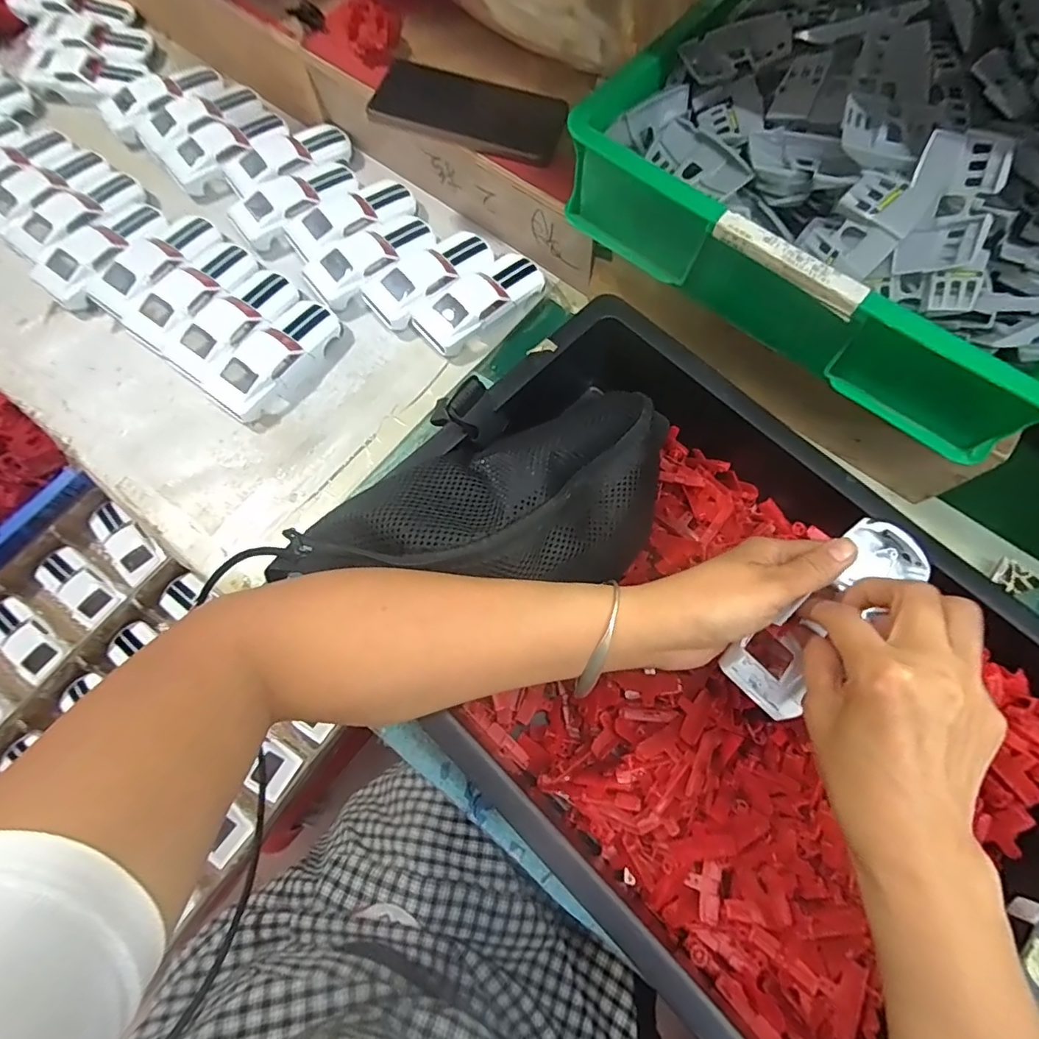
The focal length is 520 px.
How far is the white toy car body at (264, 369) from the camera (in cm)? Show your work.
Opposite edges: (328, 308), (228, 411)
Physical span: about 12.9 cm
Span in the image = sqrt((328 - 228)^2 + (411 - 308)^2) = 144 px
Depth = focal length * physical span / span in the image = 520 * 12.9 / 144 = 46.6 cm
